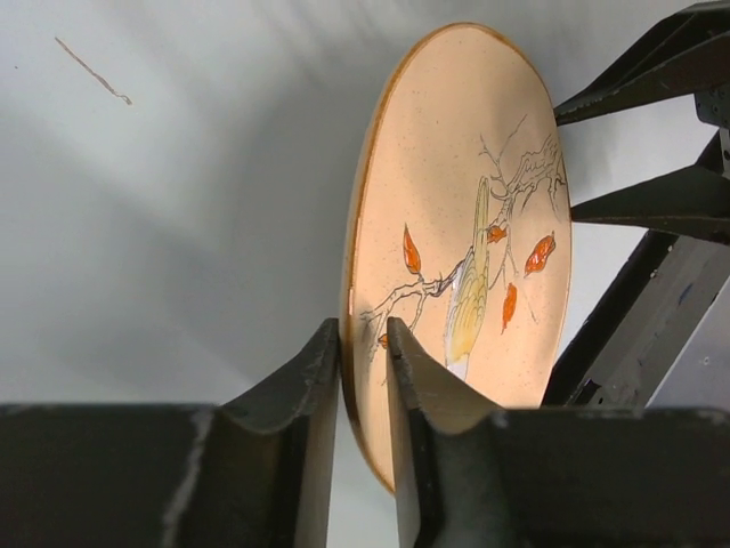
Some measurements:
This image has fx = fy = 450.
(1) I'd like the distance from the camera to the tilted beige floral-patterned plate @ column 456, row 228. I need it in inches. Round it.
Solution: I'd say 8 inches.
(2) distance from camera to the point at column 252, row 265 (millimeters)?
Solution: Roughly 184 millimeters.
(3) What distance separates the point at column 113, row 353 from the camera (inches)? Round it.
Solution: Roughly 6 inches from the viewpoint.
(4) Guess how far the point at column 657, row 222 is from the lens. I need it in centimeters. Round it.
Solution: Estimated at 23 centimeters.
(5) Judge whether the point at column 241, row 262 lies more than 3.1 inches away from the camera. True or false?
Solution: true
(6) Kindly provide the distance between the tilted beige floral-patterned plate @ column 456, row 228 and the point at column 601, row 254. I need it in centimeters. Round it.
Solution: It comes to 19 centimeters.
